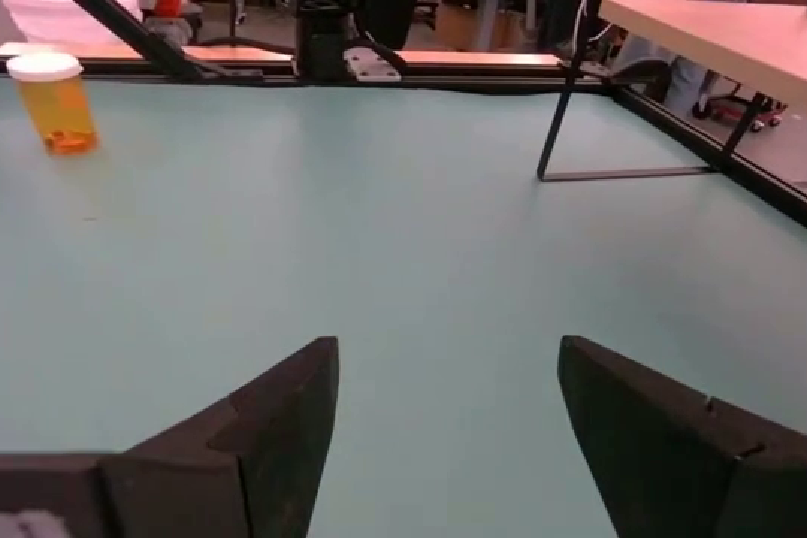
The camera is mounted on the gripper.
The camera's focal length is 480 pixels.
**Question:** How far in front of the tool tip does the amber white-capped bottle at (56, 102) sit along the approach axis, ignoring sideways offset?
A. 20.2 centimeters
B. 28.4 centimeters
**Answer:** B. 28.4 centimeters

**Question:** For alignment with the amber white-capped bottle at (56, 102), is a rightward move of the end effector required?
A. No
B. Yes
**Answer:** A. No

